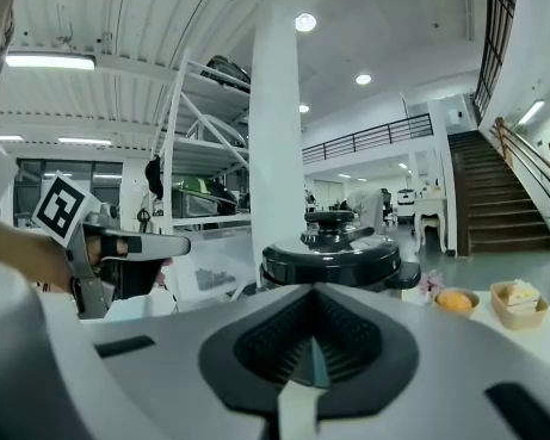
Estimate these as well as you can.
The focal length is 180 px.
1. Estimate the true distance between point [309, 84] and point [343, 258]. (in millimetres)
7373 mm.
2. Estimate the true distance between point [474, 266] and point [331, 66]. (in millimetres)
6517 mm.
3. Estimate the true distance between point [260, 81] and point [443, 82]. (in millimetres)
7329 mm.
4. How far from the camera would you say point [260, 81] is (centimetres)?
94.2 cm.
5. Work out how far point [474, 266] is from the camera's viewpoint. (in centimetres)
116.7 cm.
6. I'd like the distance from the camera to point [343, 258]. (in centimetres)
21.3 cm.
